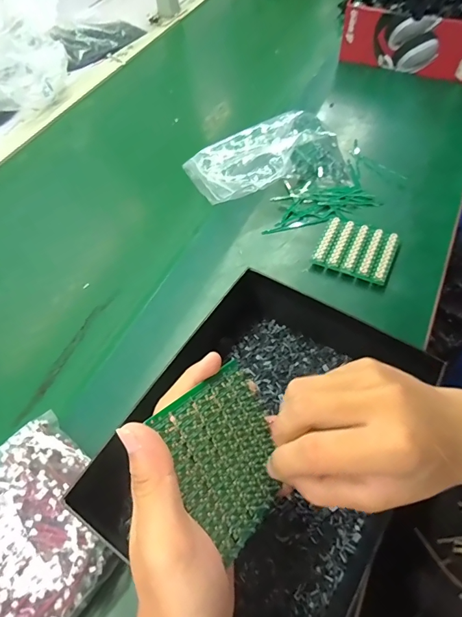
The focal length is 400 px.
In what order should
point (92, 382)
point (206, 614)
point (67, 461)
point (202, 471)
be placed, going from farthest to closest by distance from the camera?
point (92, 382) > point (67, 461) > point (202, 471) > point (206, 614)

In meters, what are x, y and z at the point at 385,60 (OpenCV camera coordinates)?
(0.281, -0.451, 0.727)

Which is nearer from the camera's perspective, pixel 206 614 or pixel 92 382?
pixel 206 614

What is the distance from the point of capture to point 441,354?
80.2cm

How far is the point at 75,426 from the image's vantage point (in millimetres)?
374

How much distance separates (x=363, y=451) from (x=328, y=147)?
0.50 metres

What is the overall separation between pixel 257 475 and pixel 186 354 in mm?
155

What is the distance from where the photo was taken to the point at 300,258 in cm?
48.2

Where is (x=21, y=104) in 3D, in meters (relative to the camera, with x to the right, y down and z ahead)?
(-0.375, -0.366, 0.716)

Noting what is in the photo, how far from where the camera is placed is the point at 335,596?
0.880 feet

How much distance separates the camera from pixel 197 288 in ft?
1.52

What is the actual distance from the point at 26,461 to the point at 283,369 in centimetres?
22.7

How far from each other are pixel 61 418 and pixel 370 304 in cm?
34.0

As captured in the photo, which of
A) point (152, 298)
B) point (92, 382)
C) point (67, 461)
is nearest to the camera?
point (67, 461)

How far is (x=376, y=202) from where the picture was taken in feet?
1.74

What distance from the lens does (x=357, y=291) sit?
17.85 inches

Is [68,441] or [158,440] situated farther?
[68,441]

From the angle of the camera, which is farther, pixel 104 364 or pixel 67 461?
pixel 104 364

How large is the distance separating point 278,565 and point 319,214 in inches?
15.95

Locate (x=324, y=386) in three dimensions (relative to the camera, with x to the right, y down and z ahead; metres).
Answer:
(0.051, 0.043, 0.218)

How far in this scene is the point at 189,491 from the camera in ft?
0.65

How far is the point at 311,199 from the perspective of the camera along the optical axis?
21.58 inches

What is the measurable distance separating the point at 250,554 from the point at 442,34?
33.24 inches
